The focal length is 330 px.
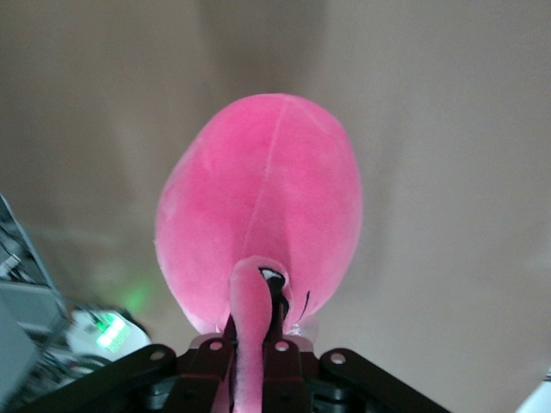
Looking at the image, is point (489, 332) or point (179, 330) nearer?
point (489, 332)

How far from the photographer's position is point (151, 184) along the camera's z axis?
2.036 ft

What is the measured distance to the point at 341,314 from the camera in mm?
706

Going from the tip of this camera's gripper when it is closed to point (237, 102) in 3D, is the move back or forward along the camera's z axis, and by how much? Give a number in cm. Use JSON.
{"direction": "forward", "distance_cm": 4.1}

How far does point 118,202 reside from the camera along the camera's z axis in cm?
66.3

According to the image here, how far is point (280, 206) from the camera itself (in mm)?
178

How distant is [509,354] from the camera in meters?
0.669

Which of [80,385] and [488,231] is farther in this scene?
[488,231]

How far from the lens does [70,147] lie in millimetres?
614

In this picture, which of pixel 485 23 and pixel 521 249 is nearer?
pixel 485 23

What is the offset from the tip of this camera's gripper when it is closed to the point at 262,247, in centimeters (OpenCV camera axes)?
(0.2, -4.4, 0.3)

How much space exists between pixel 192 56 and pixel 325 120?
1.145 feet

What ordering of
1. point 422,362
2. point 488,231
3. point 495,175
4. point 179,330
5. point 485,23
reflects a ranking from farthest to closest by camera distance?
point 179,330
point 422,362
point 488,231
point 495,175
point 485,23

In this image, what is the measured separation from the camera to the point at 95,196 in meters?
0.669

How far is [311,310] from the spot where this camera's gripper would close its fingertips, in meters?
0.034

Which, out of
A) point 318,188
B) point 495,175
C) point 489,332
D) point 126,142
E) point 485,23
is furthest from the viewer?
point 489,332

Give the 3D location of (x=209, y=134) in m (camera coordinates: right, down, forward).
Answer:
(-0.040, -0.044, 0.196)

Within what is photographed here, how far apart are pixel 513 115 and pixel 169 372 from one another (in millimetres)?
509

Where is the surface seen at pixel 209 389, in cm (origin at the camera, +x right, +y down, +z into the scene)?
(-1.9, 4.9, 9.0)

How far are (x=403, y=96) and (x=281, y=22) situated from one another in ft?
0.621

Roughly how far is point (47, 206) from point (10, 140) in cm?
14.8

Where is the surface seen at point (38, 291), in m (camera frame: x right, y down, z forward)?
(-0.647, 0.219, 0.892)

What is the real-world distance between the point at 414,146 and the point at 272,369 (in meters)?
0.455

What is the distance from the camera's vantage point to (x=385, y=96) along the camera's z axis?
0.456m

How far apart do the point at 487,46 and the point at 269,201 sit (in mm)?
395

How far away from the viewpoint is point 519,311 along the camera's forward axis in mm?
607

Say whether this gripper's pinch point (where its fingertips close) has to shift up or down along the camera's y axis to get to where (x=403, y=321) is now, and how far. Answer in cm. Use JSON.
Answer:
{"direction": "down", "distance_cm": 16.6}
